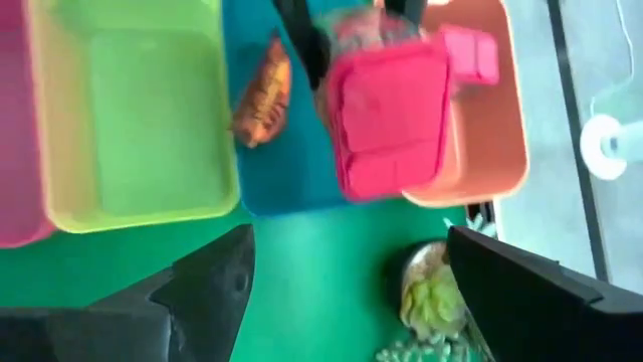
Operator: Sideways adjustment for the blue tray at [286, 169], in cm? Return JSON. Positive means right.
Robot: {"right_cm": -4.8}
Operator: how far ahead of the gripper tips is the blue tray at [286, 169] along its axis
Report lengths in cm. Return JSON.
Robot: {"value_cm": 21.7}
